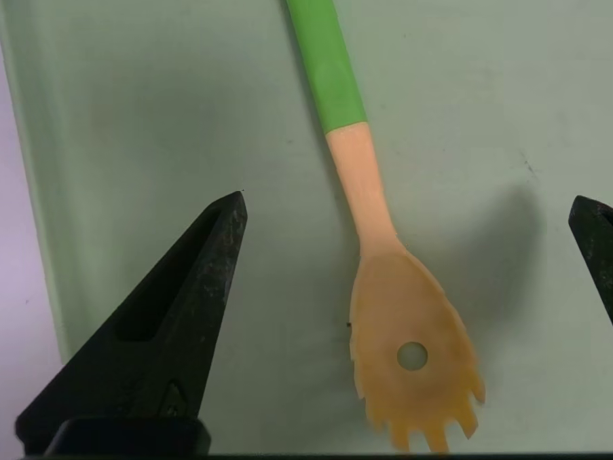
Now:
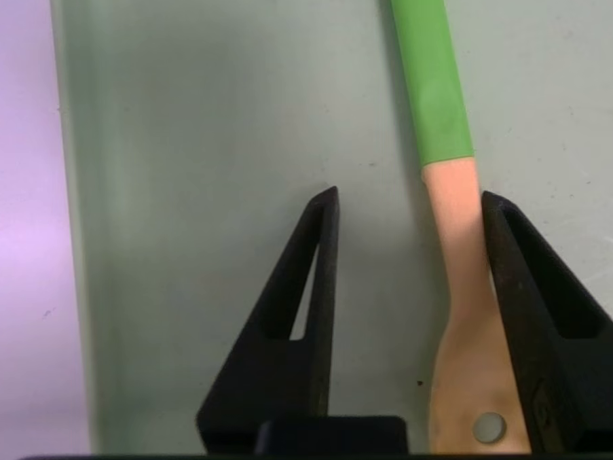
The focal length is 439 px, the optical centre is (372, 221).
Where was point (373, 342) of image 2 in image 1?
[305, 291]
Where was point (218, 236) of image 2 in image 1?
[166, 216]
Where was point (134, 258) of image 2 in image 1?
[97, 243]
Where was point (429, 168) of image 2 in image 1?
[329, 135]
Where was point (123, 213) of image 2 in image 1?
[84, 206]
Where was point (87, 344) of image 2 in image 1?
[62, 324]
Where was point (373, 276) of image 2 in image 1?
[299, 234]
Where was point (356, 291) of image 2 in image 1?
[287, 249]
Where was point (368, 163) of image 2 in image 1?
[285, 140]
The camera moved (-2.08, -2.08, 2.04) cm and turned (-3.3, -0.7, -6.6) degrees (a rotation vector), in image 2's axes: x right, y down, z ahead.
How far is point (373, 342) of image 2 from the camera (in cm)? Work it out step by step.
Match in image 1: (305, 291)
Lens distortion: small
Corrected for the turn = (305, 291) rotated by (3.3, 0.7, 6.6) degrees = (305, 257)
Parallax in y = 257 - 342 = -85 px
Pixels from centre = 257 - 221 = 36 px
Depth = (focal length * move down - pixels from centre * move ahead) / parallax = (439 * (-2.08) - 36 * 2.04) / (-85) = (-913.12 - 73.44) / (-85) = -986.56 / (-85) = 11.6 cm
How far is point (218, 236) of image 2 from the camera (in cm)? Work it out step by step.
Match in image 1: (166, 216)
Lens distortion: small
Corrected for the turn = (166, 216) rotated by (3.3, 0.7, 6.6) degrees = (175, 167)
Parallax in y = 167 - 236 = -69 px
Pixels from centre = 167 - 221 = -54 px
Depth = (focal length * move down - pixels from centre * move ahead) / parallax = (439 * (-2.08) - (-54) * 2.04) / (-69) = (-913.12 - (-110.16)) / (-69) = -802.96 / (-69) = 11.6 cm
